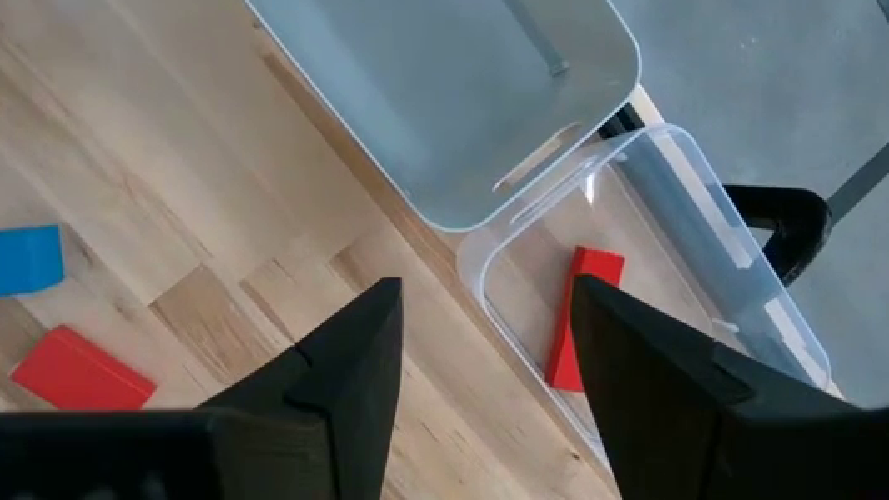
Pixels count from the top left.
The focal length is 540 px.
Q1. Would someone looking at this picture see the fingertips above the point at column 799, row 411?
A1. yes

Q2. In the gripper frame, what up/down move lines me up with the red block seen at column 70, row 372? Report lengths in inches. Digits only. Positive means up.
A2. -5

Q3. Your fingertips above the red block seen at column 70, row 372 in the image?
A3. yes

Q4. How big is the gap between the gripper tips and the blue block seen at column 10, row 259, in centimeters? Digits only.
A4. 26

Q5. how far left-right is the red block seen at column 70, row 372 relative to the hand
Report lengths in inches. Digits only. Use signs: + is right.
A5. -8

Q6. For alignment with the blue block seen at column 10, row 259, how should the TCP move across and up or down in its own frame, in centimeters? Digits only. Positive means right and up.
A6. [-22, -6]

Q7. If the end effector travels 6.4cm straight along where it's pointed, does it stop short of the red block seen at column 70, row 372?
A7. yes

